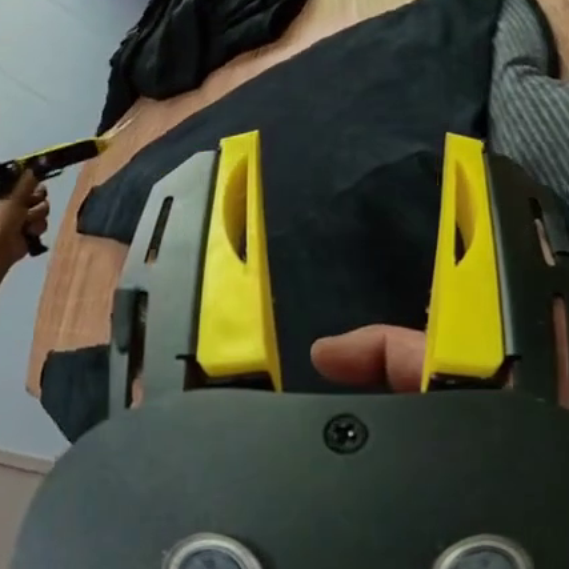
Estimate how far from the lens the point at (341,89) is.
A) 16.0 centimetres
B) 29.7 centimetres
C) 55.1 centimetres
B) 29.7 centimetres
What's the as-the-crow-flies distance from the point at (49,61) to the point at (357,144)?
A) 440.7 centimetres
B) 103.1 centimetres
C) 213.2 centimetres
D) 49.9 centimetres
C) 213.2 centimetres
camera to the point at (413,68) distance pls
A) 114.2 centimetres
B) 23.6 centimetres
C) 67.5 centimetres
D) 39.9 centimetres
B) 23.6 centimetres
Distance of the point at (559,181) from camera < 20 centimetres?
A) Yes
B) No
A) Yes
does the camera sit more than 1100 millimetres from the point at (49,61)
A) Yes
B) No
A) Yes
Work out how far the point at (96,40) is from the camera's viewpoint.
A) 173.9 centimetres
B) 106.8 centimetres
A) 173.9 centimetres
